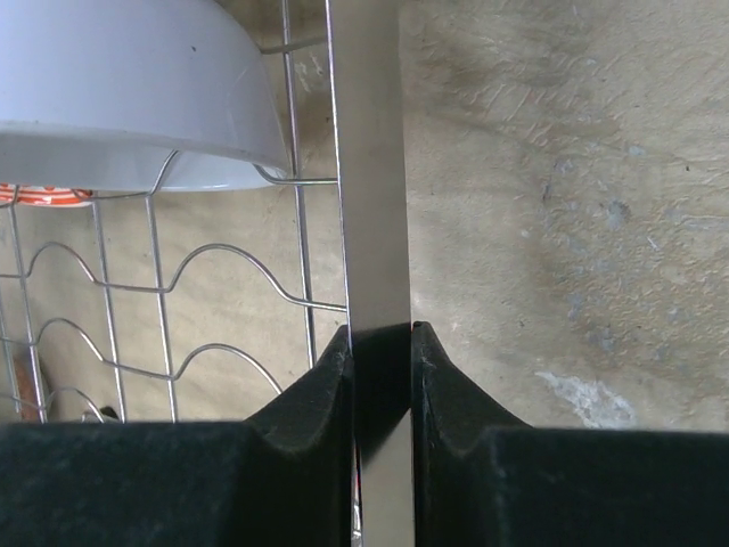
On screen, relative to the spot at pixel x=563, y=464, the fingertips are higher.
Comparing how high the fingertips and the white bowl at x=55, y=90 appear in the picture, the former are lower.
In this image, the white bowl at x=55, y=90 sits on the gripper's left.
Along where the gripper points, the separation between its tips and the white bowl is 1.4 cm.
